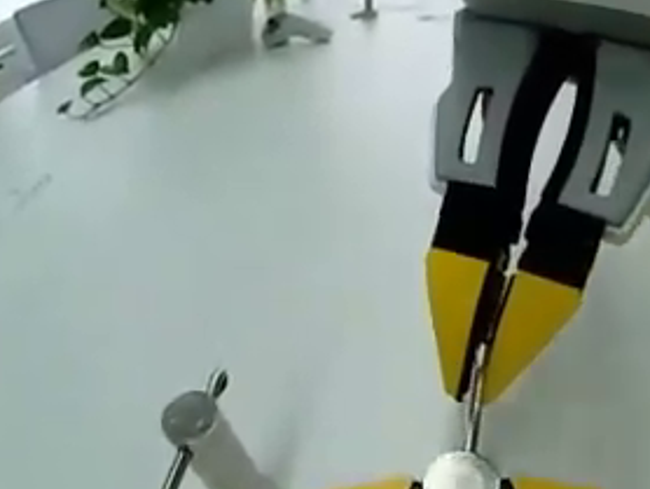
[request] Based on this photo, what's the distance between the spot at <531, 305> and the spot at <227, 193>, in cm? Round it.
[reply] about 29 cm
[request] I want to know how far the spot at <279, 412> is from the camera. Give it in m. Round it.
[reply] about 0.21 m
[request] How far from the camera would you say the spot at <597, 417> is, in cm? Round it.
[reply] about 18 cm
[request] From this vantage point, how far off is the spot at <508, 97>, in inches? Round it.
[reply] about 6 in
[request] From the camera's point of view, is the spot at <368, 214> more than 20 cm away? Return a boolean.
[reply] true
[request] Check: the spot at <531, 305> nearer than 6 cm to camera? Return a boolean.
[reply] false
